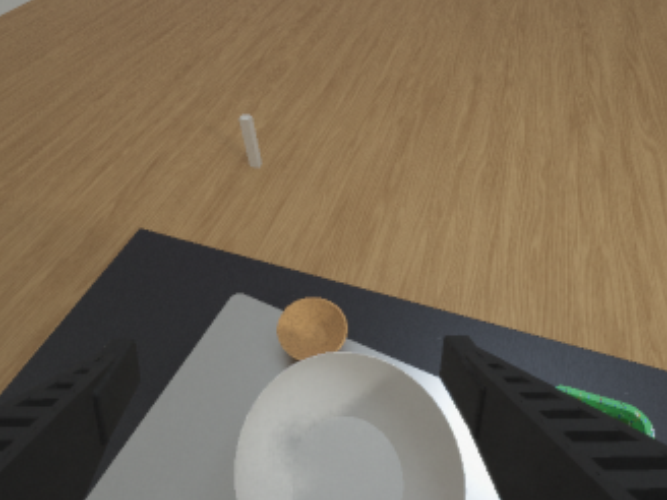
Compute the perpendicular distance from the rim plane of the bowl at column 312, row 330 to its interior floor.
~0.9 in
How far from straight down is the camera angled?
~39 degrees
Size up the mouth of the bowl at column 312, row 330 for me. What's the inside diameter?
~3.4 in
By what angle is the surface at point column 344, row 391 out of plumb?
~40 degrees
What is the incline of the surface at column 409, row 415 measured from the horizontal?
~54 degrees
